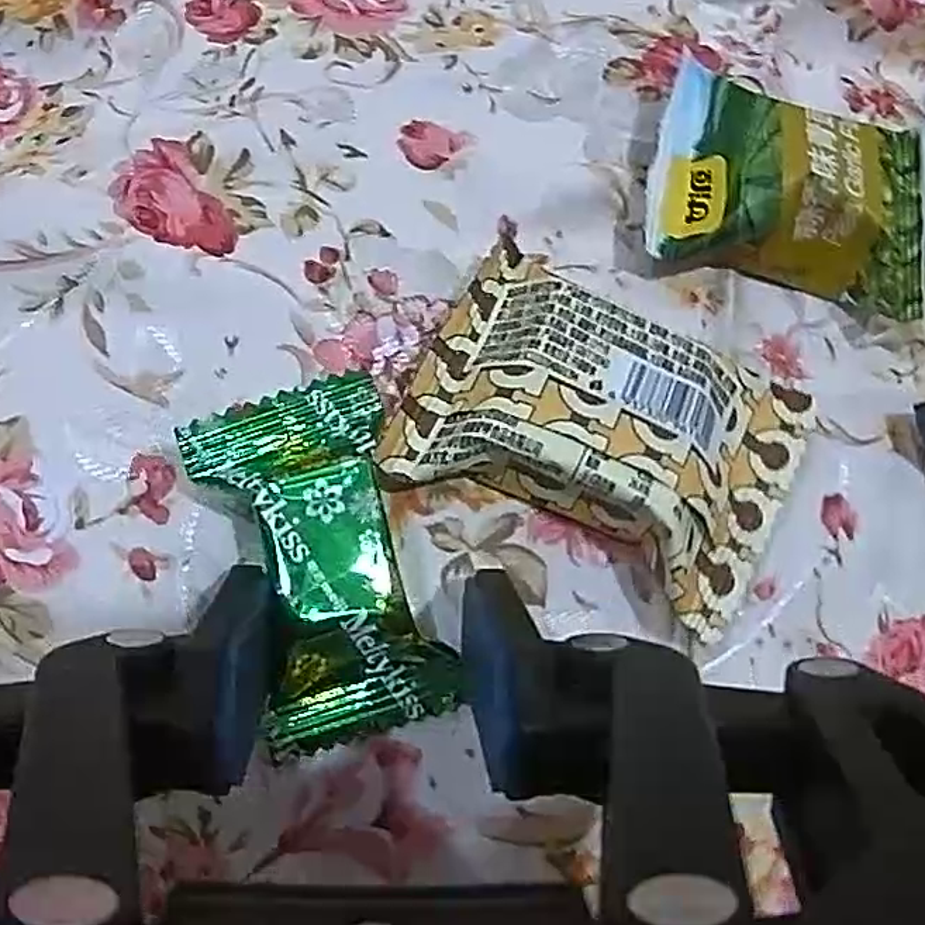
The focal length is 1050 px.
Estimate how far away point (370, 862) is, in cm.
15.4
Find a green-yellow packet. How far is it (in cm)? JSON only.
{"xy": [777, 190], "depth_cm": 20.1}
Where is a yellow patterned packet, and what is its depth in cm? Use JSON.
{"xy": [551, 393], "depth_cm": 17.8}
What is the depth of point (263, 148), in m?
0.213
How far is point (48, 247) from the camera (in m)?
0.193
